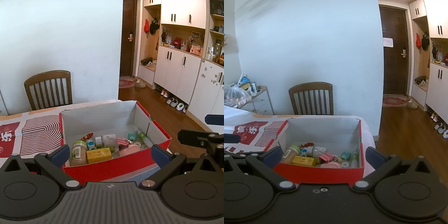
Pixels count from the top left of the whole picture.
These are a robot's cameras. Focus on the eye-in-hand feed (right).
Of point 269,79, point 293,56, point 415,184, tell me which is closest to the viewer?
point 415,184

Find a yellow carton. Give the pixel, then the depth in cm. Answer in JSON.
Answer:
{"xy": [303, 160], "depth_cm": 37.9}

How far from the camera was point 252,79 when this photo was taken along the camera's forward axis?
1.281 m

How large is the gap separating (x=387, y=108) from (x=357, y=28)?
1.716m

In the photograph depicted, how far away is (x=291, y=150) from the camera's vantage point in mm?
405

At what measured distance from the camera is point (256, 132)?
57.8 cm

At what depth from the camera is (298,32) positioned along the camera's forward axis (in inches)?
41.27

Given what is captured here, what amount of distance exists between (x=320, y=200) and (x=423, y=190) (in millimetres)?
51

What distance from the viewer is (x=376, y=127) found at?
1489 millimetres

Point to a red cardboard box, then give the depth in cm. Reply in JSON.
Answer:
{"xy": [318, 172], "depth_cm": 27.2}

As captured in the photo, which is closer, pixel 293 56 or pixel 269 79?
pixel 293 56

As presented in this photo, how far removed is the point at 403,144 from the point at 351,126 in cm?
137.6

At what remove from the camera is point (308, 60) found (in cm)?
117.9

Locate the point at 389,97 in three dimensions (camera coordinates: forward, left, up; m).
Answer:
(2.708, -1.204, 0.341)

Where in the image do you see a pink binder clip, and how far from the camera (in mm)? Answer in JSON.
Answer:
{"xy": [326, 156], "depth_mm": 371}

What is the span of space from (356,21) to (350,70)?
0.503 meters

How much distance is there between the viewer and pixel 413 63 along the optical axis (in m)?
2.311

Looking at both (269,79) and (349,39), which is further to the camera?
(269,79)

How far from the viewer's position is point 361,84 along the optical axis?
1261 mm

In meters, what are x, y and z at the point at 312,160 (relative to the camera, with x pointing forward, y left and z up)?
(0.378, 0.072, -0.153)
